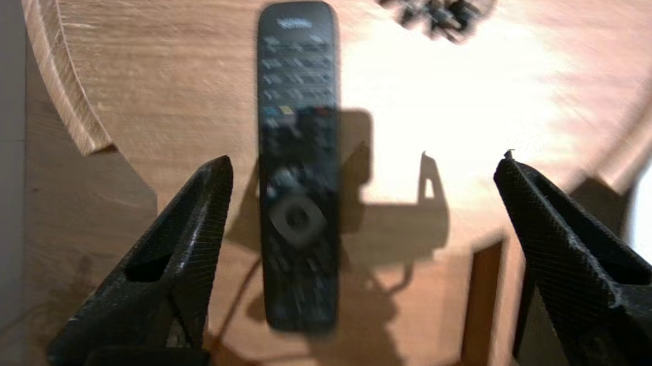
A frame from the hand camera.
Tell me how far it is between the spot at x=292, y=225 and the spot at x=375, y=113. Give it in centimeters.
approximately 8.4 centimetres
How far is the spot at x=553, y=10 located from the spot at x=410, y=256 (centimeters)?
approximately 16.2 centimetres
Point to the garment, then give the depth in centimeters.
not found
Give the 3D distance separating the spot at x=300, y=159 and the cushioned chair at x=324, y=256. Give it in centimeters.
no cushioned chair in view
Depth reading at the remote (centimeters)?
approximately 21.3 centimetres
